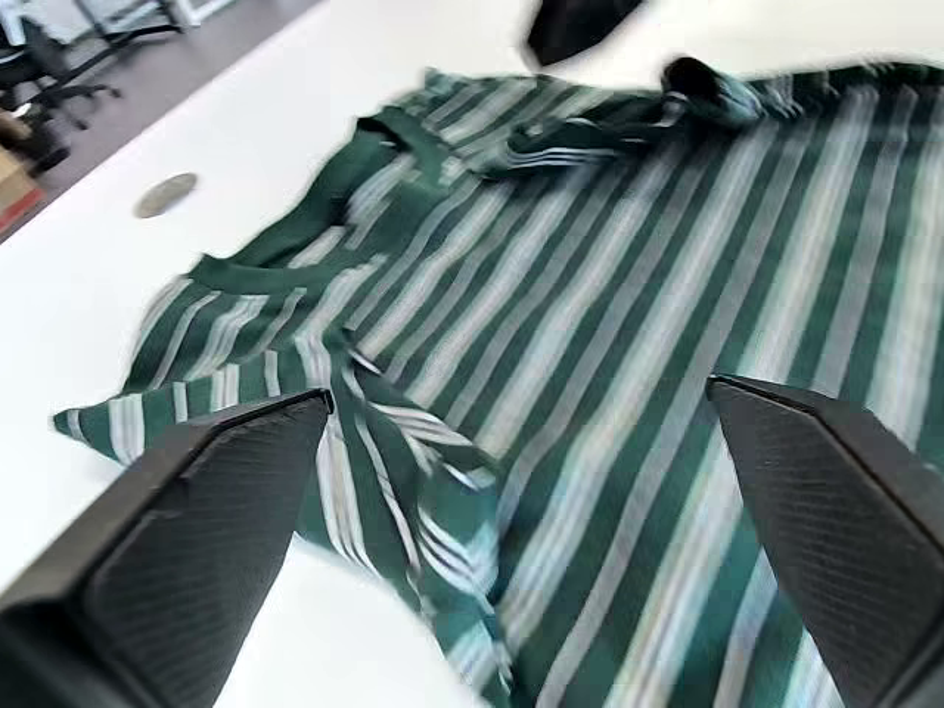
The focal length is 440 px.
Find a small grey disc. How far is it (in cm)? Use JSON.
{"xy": [171, 191], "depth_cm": 37.3}
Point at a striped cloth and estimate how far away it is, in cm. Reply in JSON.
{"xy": [519, 272], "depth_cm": 24.6}
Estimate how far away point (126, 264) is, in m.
0.326
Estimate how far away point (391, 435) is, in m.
0.179
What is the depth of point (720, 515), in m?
0.153
